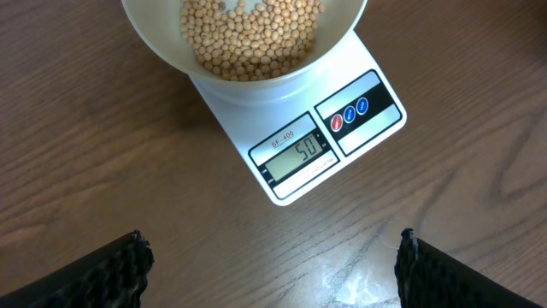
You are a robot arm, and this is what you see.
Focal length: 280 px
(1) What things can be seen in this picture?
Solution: A white bowl of small round beige beans or peas on a digital scale, a wooden surface, and two black gripper fingers.
(2) Is it more than 10 cm from the camera to the bowl at (248,73)?
Solution: Yes.
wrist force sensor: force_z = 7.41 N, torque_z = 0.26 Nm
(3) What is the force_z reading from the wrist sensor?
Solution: 7.41 N
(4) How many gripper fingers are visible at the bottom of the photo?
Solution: Two fingers
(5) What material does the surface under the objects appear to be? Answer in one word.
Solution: Wood
(6) So how far away from us is the scale at (367,128) in this picture? (Unit: centimeters)
Solution: 25.7
(7) How far into the scene is the spot at pixel (110,163), counting from the camera? (Unit: centimeters)
Solution: 27.0
(8) Could you tell me how far apart the bowl at (248,73) and the spot at pixel (220,127) really are? (Unit: centimeters)
Solution: 6.8
